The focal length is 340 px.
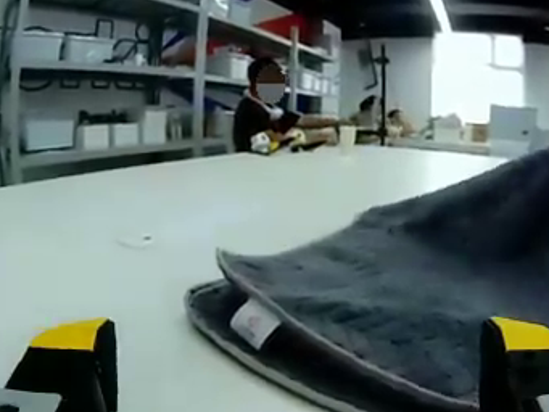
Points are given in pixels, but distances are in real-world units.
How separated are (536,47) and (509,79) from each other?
33.20 inches

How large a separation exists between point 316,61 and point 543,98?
13.107 ft

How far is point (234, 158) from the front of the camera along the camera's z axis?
1.299m

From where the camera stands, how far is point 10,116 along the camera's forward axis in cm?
137.7

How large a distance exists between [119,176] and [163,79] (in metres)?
2.306

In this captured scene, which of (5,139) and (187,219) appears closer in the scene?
(187,219)

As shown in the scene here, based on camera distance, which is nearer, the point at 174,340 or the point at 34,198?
the point at 174,340

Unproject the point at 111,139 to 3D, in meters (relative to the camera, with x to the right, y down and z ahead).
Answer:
(-1.207, -0.468, 2.286)

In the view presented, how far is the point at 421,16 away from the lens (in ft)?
16.419

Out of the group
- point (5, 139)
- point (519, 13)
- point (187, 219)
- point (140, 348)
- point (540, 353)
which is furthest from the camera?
point (519, 13)

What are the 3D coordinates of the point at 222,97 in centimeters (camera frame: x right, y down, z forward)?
(-57.7, -118.3, 359.5)

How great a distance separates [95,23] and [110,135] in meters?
0.982

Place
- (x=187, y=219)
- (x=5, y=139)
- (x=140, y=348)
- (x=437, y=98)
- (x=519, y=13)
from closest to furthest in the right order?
(x=140, y=348), (x=187, y=219), (x=5, y=139), (x=519, y=13), (x=437, y=98)

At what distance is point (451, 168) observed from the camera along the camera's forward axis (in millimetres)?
1170

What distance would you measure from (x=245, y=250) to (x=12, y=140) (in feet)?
5.721

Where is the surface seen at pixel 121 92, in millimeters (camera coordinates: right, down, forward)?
(-1332, -944, 2616)

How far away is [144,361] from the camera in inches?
8.24

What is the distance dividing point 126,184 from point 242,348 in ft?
2.248

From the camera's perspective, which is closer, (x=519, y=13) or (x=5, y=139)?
(x=5, y=139)

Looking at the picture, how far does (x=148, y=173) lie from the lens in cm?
94.8

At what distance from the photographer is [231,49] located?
3.577 metres

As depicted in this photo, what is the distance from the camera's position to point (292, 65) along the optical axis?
3.694 meters

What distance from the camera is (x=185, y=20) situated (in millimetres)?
2643
